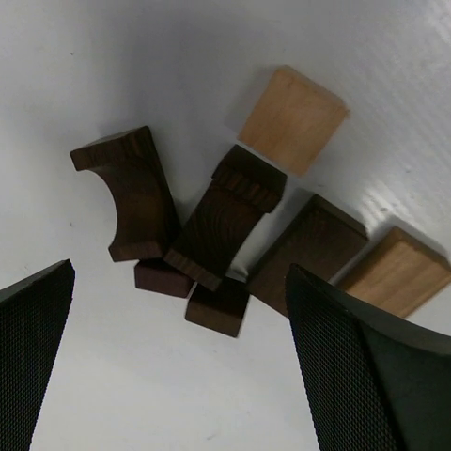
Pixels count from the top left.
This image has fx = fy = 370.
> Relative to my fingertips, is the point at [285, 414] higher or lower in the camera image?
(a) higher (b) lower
b
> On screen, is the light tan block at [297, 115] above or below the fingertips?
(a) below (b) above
b
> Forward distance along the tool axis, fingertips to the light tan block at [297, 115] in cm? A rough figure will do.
4 cm
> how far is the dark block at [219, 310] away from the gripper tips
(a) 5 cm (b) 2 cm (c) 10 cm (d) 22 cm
a
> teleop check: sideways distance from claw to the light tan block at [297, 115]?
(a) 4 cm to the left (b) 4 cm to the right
b
